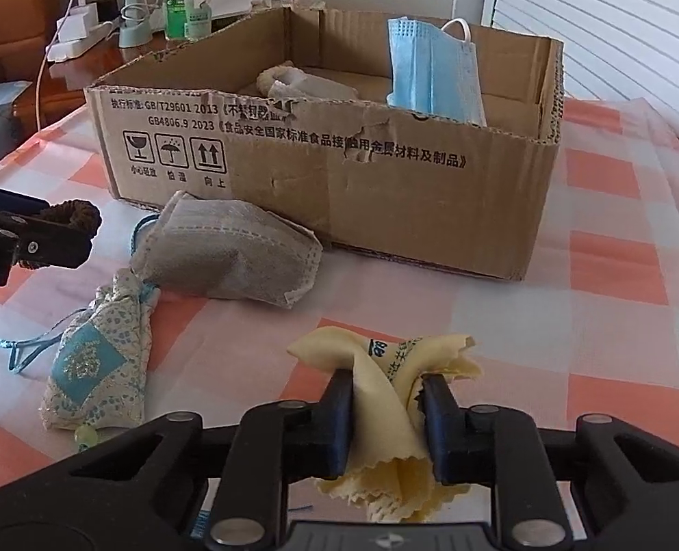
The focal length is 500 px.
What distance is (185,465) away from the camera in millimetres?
78

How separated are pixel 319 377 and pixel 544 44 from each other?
1.112 feet

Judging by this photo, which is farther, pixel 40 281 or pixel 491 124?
pixel 491 124

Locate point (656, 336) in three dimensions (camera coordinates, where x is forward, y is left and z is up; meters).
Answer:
(0.212, -0.152, -0.031)

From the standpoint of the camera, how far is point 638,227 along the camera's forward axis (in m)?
0.281

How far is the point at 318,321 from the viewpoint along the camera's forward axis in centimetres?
22.9

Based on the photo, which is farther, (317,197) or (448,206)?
(317,197)

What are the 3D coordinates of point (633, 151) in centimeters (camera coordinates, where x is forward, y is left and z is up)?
(36.3, -24.1, 10.3)

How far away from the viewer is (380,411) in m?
0.119

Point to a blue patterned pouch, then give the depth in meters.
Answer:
[95, 366], 0.182 meters

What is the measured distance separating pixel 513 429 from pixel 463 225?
0.151 meters

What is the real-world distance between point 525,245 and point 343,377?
12.7 cm

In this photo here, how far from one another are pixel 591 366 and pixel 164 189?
242 millimetres

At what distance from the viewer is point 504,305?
0.766ft

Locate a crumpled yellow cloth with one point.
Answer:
[379,366]

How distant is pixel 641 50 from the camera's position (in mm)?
469

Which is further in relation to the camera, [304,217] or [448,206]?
[304,217]

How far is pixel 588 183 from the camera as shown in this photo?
32.0 cm

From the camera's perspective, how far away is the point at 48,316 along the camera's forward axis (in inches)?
9.01
